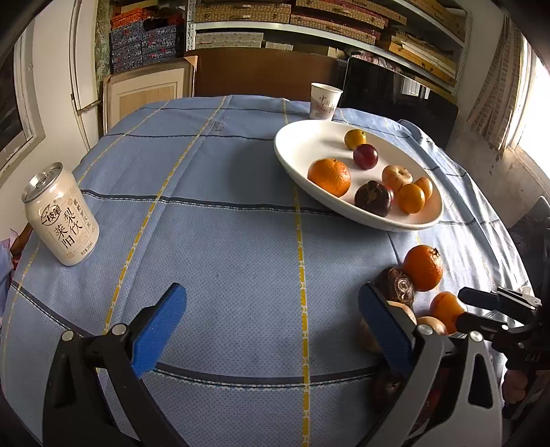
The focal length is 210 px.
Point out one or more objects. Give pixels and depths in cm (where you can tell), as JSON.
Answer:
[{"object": "paper cup", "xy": [325, 100], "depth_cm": 38.7}, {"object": "drink can", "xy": [61, 214]}, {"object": "dark wrinkled fruit", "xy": [373, 198], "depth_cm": 19.6}, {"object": "white oval plate", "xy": [295, 161]}]

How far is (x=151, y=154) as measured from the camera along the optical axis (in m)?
0.274

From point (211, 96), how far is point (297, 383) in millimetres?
1327

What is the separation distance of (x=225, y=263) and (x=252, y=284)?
29 mm

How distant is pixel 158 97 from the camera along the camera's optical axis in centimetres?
93.1

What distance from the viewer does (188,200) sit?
21.8cm

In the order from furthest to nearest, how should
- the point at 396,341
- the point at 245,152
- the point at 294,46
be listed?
the point at 294,46 → the point at 245,152 → the point at 396,341

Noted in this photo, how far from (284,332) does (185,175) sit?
212mm

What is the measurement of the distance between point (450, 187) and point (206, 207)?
0.456 meters

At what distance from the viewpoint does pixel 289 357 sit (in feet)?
0.422

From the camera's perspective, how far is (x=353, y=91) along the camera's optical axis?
0.979 m

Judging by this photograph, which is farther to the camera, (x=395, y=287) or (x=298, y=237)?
(x=298, y=237)

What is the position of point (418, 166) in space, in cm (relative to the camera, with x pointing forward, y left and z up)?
(28.9, -25.1, 10.3)

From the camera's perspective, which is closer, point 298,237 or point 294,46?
point 298,237

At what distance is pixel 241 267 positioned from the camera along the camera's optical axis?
6.83 inches

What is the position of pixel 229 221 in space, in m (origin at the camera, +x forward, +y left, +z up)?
(0.205, 0.042, 0.005)

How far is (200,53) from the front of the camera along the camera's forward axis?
0.855 meters

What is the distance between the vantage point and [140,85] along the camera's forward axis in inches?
33.80
